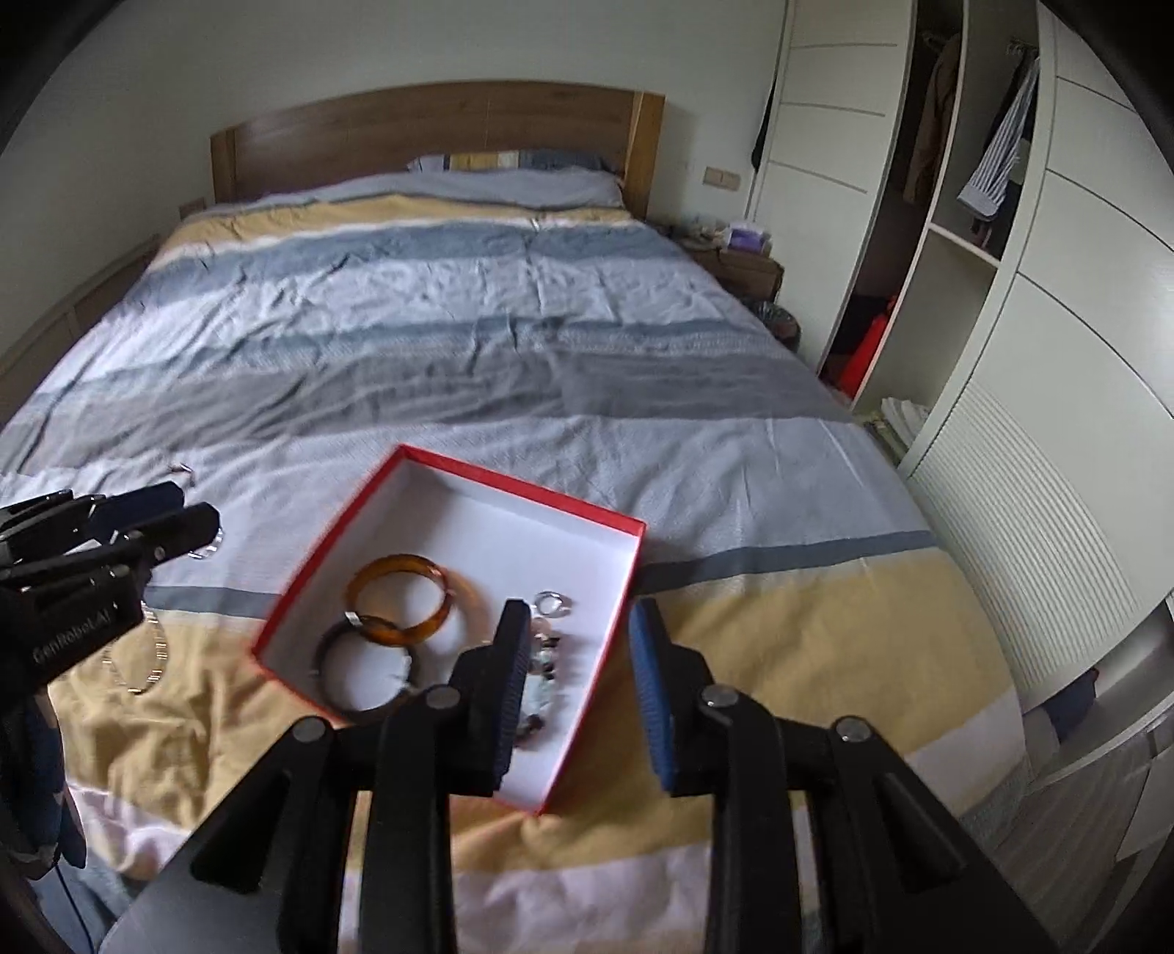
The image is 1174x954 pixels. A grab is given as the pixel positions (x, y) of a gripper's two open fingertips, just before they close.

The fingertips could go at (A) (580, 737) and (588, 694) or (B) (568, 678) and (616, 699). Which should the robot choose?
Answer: B

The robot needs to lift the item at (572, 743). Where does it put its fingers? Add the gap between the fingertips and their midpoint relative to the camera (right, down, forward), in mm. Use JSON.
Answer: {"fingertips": [[572, 681], [612, 696]], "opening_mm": 26, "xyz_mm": [7, 117, 257]}

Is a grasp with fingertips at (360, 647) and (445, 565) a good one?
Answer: Yes

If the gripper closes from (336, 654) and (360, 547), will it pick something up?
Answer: No

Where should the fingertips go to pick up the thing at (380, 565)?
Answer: [[342, 626], [455, 575]]

